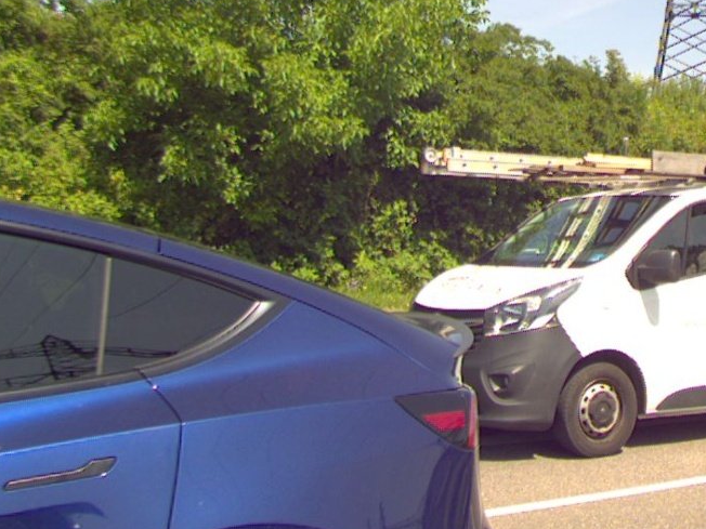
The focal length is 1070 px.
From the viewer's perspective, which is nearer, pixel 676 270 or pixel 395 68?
pixel 676 270

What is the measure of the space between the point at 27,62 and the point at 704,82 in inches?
870

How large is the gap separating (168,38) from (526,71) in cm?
906

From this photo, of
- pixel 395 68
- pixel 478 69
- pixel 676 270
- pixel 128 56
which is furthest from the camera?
pixel 478 69

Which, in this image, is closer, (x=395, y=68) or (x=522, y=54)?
(x=395, y=68)

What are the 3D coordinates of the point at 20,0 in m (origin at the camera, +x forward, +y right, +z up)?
(22.45, -6.37, 5.00)

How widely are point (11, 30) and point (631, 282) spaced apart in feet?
59.1

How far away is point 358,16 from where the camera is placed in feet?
67.8

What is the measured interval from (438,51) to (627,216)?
11.9 meters

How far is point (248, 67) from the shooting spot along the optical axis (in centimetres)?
1855

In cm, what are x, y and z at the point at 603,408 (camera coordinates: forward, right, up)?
(726, 174, -96)

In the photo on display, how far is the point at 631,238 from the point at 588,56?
20.3 m

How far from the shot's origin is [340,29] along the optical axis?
20.0 metres

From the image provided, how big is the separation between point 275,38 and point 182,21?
1633 mm

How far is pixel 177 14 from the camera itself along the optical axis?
847 inches

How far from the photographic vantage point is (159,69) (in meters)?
19.4

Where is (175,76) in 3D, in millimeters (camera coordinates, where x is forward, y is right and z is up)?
(21489, -3285, 3501)

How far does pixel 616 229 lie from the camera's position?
29.7ft

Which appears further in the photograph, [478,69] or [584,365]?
[478,69]

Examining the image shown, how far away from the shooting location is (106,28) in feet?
74.2

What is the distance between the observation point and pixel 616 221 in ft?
28.2

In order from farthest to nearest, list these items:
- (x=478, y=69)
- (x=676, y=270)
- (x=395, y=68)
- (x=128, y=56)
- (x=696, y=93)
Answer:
(x=696, y=93) → (x=478, y=69) → (x=128, y=56) → (x=395, y=68) → (x=676, y=270)

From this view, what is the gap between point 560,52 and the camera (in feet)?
78.3
